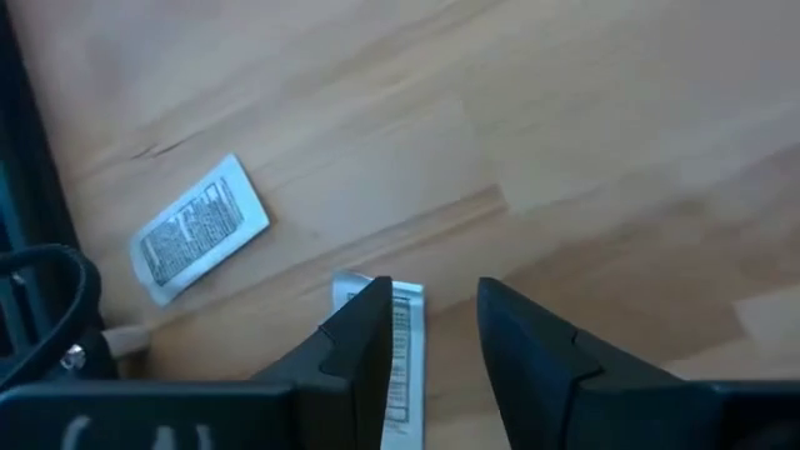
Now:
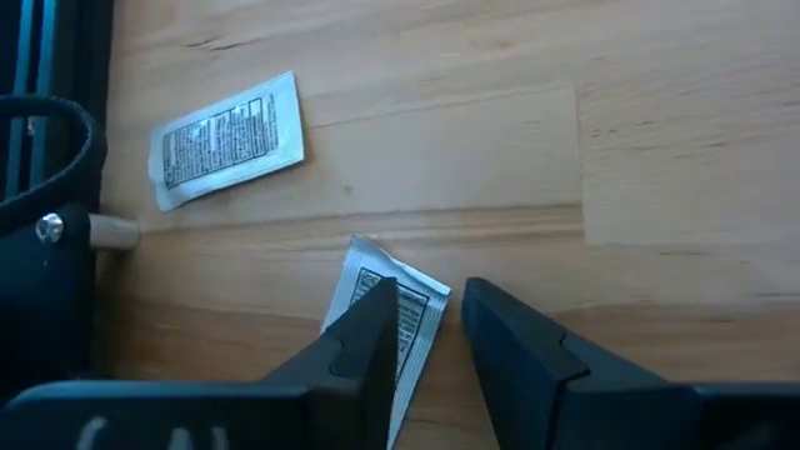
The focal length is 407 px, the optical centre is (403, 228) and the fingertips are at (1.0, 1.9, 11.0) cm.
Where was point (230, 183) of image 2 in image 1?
[214, 263]
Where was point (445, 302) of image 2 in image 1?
[422, 298]
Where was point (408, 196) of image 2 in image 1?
[364, 224]
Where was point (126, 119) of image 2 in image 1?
[98, 238]
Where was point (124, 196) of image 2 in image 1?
[121, 306]
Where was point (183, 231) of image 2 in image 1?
[185, 318]
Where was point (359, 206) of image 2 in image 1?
[329, 246]
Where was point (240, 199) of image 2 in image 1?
[227, 273]
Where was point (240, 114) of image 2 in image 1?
[201, 202]
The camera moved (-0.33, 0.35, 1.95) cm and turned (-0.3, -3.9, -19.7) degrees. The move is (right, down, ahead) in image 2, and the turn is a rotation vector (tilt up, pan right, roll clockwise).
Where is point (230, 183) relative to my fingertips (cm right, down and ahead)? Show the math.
In image 1: (214, 263)
Lens distortion: small, but there's too little parallax to triangulate reliably
Depth ≈ 11.4 cm
Right of the camera = (x - centre x) × depth / focal length = (230 - 403) × 11.4 / 407 = -4.8 cm
Down from the camera = (y - centre y) × depth / focal length = (183 - 228) × 11.4 / 407 = -1.3 cm
From the fingertips = (right, down, depth) - fingertips = (-4.8, -1.3, 11.4) - (1.0, 1.9, 11.0) = (-5.8, -3.2, 0.4) cm
Would closing now pinch that exact spot? no
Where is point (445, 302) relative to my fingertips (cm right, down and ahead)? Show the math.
In image 1: (422, 298)
Lens distortion: small
With the camera's turn undone = (422, 298) rotated by (0.3, 3.9, 19.7) degrees = (425, 303)
Shift in x = 425 - 445 = -20 px
Pixels from centre = 425 - 403 = 22 px
Depth = (focal length × move right - pixels from centre × move ahead) / shift = (407 × (-0.33) - 22 × 1.95) / (-20) = (-134.31 - 42.9) / (-20) = -177.21 / (-20) = 8.9 cm
Right of the camera = (x - centre x) × depth / focal length = (445 - 403) × 8.9 / 407 = 0.9 cm
Down from the camera = (y - centre y) × depth / focal length = (302 - 228) × 8.9 / 407 = 1.6 cm
From the fingertips = (right, down, depth) - fingertips = (0.9, 1.6, 8.9) - (1.0, 1.9, 11.0) = (-0.1, -0.3, -2.1) cm
Would closing now pinch that exact spot? yes
